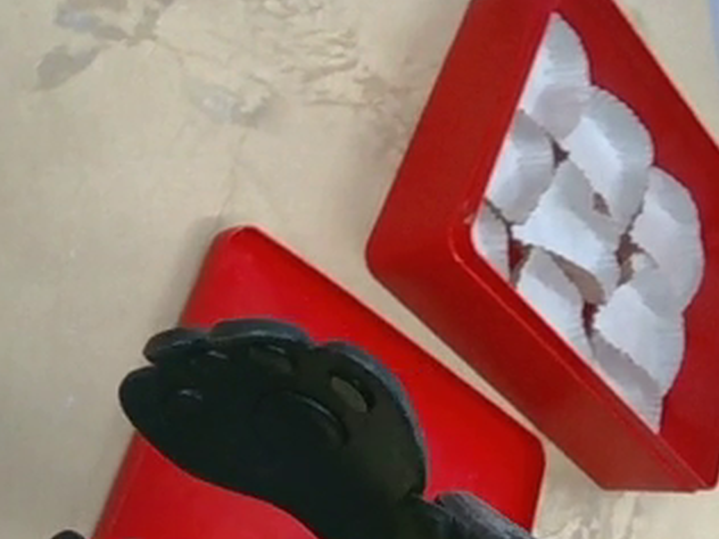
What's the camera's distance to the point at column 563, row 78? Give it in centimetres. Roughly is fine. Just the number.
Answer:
60
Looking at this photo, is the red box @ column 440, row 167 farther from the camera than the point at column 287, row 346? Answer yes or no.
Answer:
Yes
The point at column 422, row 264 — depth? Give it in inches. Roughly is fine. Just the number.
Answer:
18
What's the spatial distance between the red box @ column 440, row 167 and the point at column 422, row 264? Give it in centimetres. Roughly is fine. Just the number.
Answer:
5
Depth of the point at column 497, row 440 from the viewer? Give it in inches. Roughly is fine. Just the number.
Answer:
21
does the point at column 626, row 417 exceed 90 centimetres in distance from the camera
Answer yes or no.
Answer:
No
